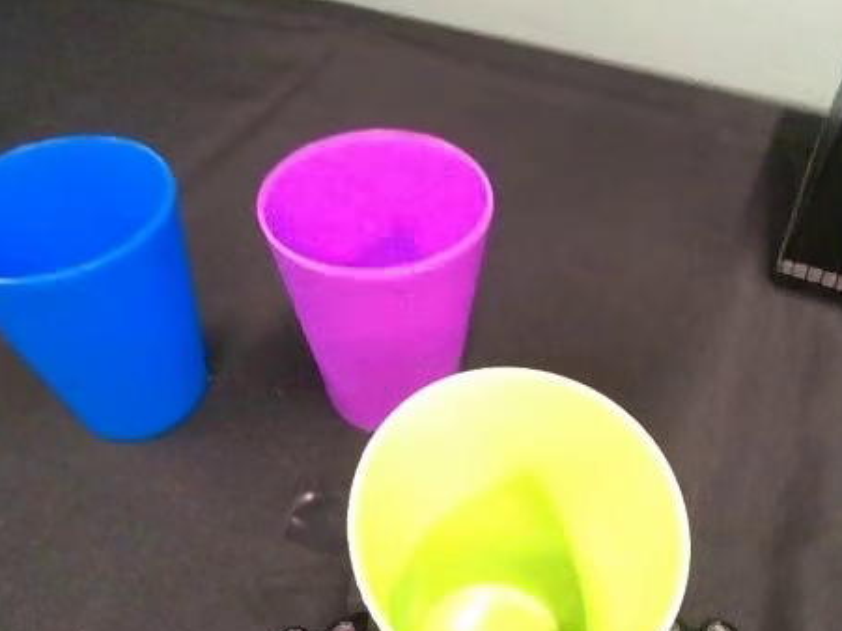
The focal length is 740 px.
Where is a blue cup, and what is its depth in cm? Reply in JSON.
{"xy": [56, 234], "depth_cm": 22.9}
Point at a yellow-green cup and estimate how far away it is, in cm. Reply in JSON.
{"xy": [521, 523], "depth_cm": 17.5}
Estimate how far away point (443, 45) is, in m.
0.432
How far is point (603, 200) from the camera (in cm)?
33.4
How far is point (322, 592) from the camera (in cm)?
20.9
